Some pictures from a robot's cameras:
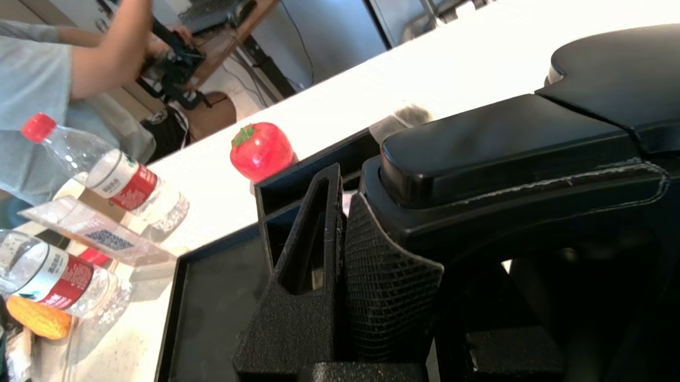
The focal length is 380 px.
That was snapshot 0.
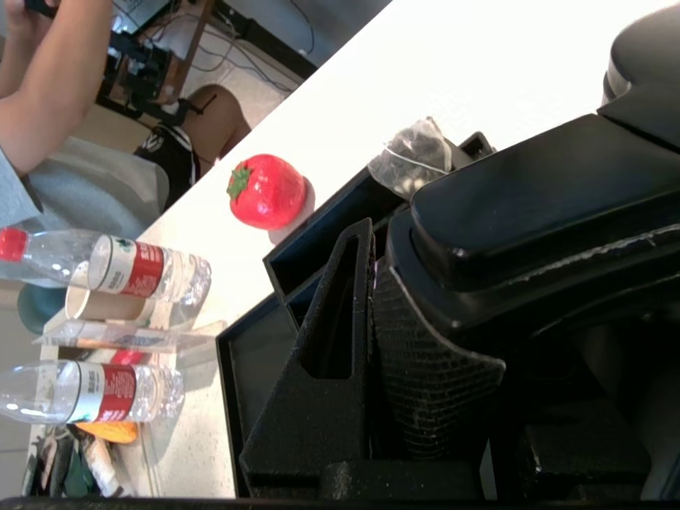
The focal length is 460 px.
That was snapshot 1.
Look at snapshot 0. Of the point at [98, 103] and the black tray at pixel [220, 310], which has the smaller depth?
The black tray at pixel [220, 310].

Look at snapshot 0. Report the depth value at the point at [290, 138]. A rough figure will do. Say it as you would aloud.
Fifty-two centimetres.

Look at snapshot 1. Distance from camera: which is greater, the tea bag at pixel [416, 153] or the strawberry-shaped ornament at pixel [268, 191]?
The strawberry-shaped ornament.

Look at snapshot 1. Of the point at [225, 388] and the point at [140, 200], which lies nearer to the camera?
The point at [225, 388].

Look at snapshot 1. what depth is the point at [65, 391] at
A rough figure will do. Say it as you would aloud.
Forty-nine centimetres.

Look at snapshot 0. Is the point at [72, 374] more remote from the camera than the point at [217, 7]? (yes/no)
No.

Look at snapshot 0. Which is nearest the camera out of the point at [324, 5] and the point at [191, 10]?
The point at [191, 10].

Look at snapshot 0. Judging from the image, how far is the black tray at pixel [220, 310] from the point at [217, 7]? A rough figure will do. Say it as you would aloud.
One hundred twelve centimetres.

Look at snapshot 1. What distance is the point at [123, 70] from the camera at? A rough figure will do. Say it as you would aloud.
One hundred eight centimetres.

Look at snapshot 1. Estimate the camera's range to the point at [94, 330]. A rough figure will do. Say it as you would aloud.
Forty-six centimetres.

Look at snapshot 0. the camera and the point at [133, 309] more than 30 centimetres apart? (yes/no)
Yes.

